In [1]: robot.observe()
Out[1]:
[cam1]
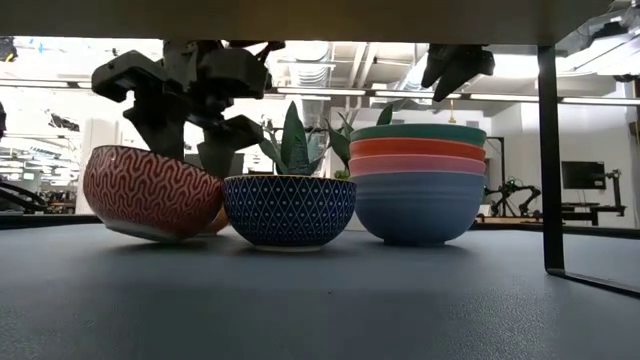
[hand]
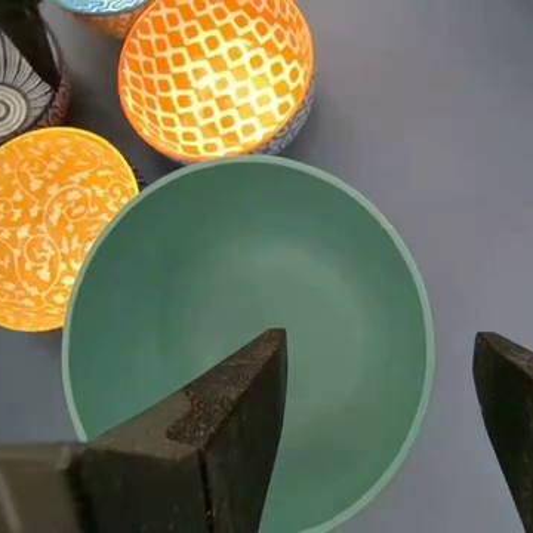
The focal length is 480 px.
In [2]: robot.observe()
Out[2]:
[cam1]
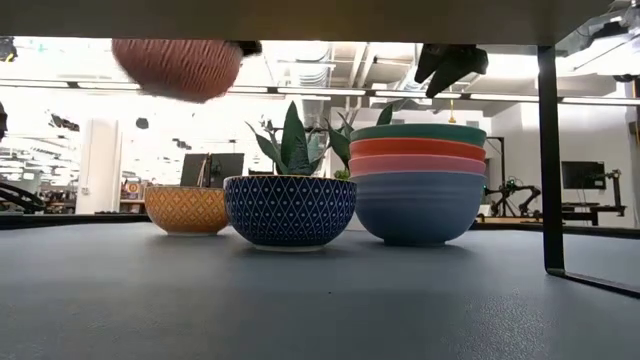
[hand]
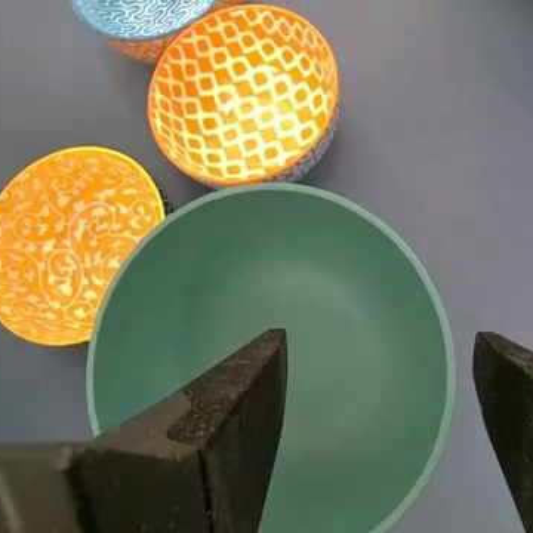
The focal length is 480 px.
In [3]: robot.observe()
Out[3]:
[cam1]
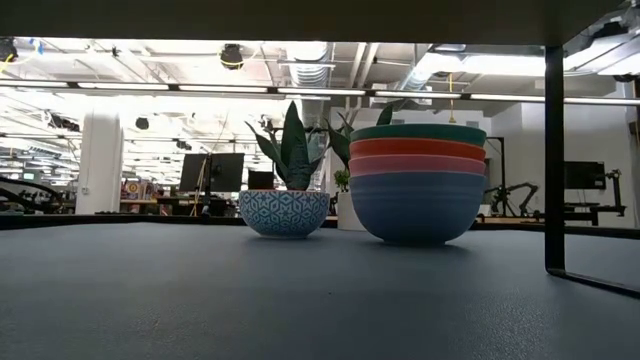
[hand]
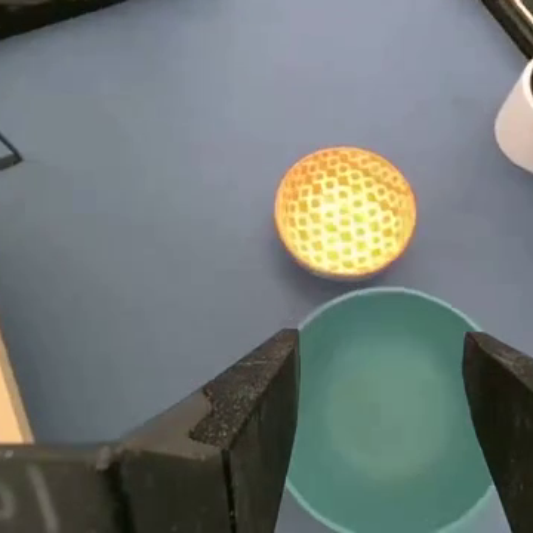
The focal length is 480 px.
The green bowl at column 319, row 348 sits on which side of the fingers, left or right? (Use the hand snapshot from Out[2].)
Left
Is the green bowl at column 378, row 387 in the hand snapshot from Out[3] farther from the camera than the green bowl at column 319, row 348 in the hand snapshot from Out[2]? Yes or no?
Yes
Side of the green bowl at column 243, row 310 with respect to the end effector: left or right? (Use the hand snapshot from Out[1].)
Left
